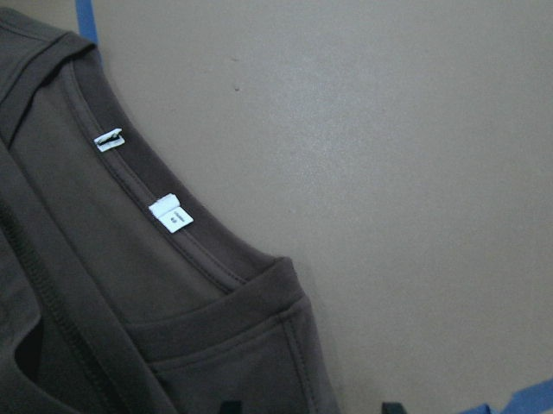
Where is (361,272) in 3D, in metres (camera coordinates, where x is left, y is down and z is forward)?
(-0.039, 0.031, 0.183)

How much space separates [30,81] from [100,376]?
0.558ft

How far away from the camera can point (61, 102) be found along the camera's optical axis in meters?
0.223

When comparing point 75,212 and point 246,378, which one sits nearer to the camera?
point 246,378

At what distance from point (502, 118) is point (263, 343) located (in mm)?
171

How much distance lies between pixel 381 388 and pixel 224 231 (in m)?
0.097

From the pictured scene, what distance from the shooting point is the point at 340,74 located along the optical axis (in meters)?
0.228

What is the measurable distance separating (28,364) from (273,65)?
19.1 centimetres

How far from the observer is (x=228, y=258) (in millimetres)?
186

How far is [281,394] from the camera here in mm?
162

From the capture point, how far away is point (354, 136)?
0.212 metres

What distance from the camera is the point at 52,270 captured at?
7.25 inches

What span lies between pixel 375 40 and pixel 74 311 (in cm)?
21.6

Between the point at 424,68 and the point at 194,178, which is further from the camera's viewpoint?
the point at 424,68

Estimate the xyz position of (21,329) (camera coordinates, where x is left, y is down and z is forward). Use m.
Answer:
(0.112, 0.054, 0.174)

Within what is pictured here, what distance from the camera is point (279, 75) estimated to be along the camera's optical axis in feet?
0.749

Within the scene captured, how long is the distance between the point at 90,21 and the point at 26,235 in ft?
0.458

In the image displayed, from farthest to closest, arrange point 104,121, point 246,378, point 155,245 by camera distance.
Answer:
point 104,121 > point 155,245 > point 246,378

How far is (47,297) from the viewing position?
7.07 inches

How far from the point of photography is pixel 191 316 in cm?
17.5

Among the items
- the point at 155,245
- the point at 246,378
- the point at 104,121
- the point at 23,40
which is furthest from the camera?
the point at 23,40

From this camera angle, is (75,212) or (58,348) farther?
(75,212)

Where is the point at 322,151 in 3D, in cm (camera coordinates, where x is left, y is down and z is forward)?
(-2.4, -2.8, 20.8)
